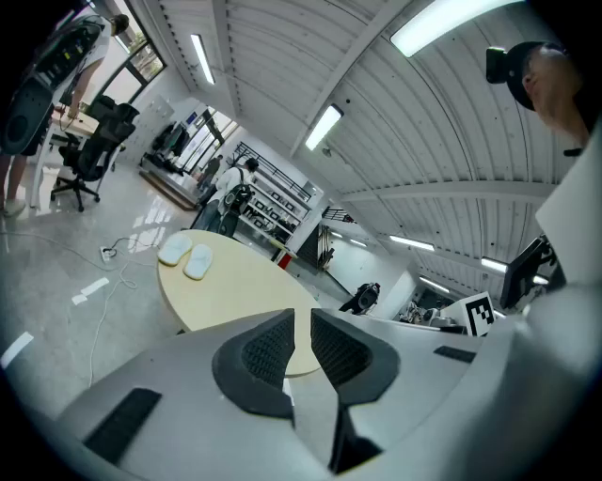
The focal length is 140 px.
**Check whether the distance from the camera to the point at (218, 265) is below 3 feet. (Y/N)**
Y

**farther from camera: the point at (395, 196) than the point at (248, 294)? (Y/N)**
Y

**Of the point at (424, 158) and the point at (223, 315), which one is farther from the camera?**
The point at (424, 158)

